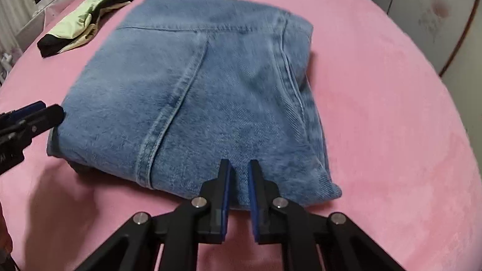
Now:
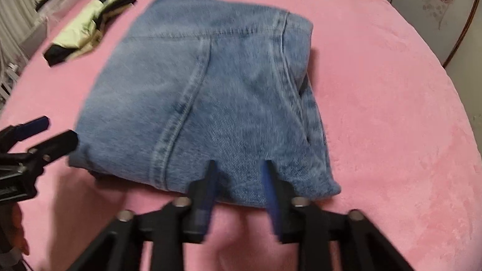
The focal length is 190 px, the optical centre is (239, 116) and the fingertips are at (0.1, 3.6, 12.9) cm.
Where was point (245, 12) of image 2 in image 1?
[245, 10]
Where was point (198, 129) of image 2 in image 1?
[191, 124]
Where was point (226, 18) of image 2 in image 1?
[226, 14]
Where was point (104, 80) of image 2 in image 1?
[94, 67]
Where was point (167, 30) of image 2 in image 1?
[164, 21]
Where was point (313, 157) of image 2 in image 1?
[314, 158]
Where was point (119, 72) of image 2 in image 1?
[111, 59]
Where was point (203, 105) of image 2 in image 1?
[197, 99]
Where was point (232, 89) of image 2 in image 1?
[228, 84]
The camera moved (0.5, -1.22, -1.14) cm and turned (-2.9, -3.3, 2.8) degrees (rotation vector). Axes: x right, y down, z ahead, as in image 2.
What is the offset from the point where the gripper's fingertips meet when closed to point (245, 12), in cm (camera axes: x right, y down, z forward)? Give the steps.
Match in image 1: (245, 10)
Lens distortion: noticeable, but triangulation still works here
Corrected for the turn = (245, 10) rotated by (2.9, 3.3, -2.8) degrees = (251, -4)
Shift in y = -4 - 12 = -16 px
Pixels from centre = -4 - 116 = -120 px
Depth = (focal length * move down - pixels from centre * move ahead) / shift = (190 * (-1.22) - (-120) * (-1.14)) / (-16) = (-231.8 - 136.8) / (-16) = -368.6 / (-16) = 23.0 cm
Right of the camera: about 0.7 cm
Down from the camera: about -14.0 cm
Offset = (right, down, depth) - fingertips = (0.7, -14.0, 23.0) - (0.1, 3.6, 12.9) = (0.6, -17.6, 10.1) cm
If I closed now, would that point be between the fingertips? no
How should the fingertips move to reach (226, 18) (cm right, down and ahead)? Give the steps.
Match in image 1: (226, 14)
Lens distortion: too large to triangulate
Depth: about 22.2 cm
Right of the camera: about -1.7 cm
Down from the camera: about -12.6 cm
Offset = (right, down, depth) - fingertips = (-1.7, -12.6, 22.2) - (0.1, 3.6, 12.9) = (-1.8, -16.2, 9.3) cm
If I closed now, would that point be between the fingertips? no
